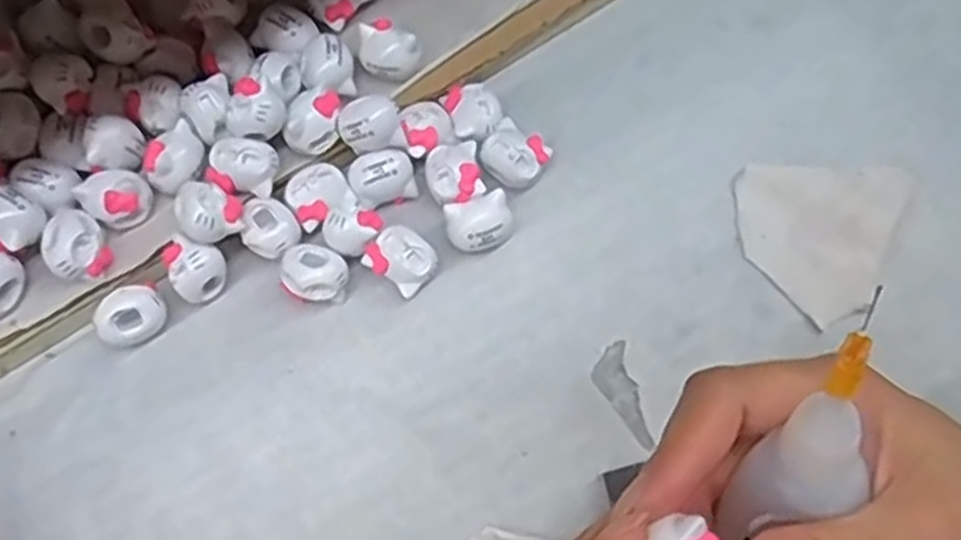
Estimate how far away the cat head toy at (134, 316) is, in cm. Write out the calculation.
Edges: (93, 316), (167, 316)
Physical size ≈ 2.8 cm
Size in the image = 167 − 93 = 74 px
Focal length ≈ 840 px
Distance from the camera = focal length × physical size / size in the image = 840 × 2.8 / 74 = 31.8 cm
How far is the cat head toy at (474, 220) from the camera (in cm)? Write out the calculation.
Edges: (446, 235), (513, 214)
Physical size ≈ 2.7 cm
Size in the image = √((513 − 446)² + (235 − 214)²) = 70 px
Distance from the camera = focal length × physical size / size in the image = 840 × 2.7 / 70 = 32.4 cm
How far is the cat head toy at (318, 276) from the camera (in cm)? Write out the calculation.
Edges: (279, 274), (349, 274)
Physical size ≈ 2.7 cm
Size in the image = 349 − 279 = 70 px
Distance from the camera = focal length × physical size / size in the image = 840 × 2.7 / 70 = 32.4 cm
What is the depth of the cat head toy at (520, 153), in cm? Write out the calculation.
Edges: (489, 134), (539, 175)
Physical size ≈ 2.6 cm
Size in the image = √((539 − 489)² + (175 − 134)²) = 65 px
Distance from the camera = focal length × physical size / size in the image = 840 × 2.6 / 65 = 33.6 cm
